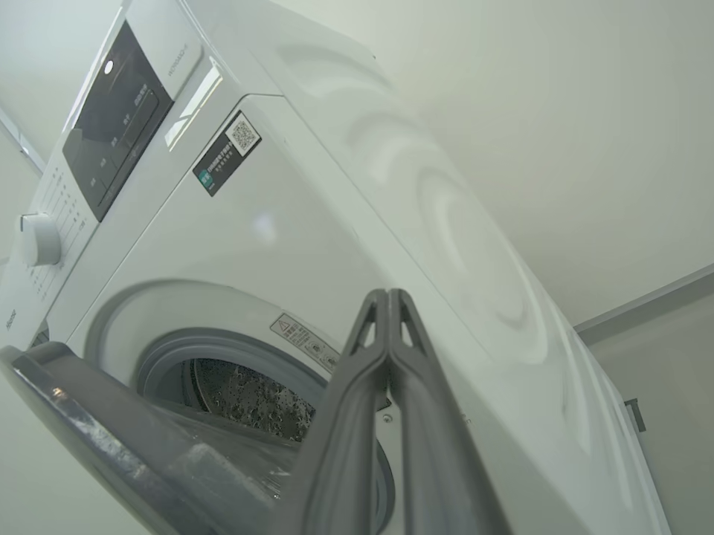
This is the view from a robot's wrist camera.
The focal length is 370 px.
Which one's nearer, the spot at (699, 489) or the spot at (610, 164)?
The spot at (699, 489).

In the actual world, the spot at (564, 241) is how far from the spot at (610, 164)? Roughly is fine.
7 in.

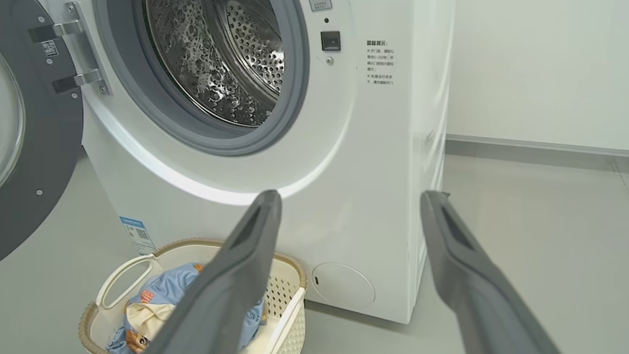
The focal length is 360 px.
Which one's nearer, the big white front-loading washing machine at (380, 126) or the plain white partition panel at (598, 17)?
The big white front-loading washing machine.

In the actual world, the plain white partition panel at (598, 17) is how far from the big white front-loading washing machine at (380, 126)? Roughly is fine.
28 in.

